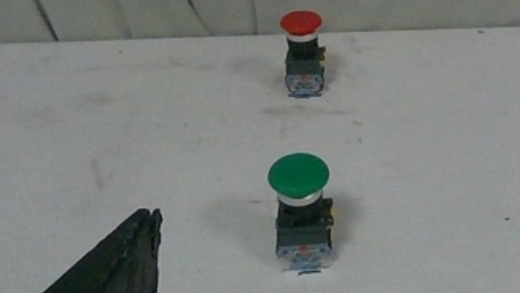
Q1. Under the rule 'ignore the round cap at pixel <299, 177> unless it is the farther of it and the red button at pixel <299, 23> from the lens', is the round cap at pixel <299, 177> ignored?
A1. yes

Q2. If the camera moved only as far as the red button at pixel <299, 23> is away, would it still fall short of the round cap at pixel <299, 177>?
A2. no

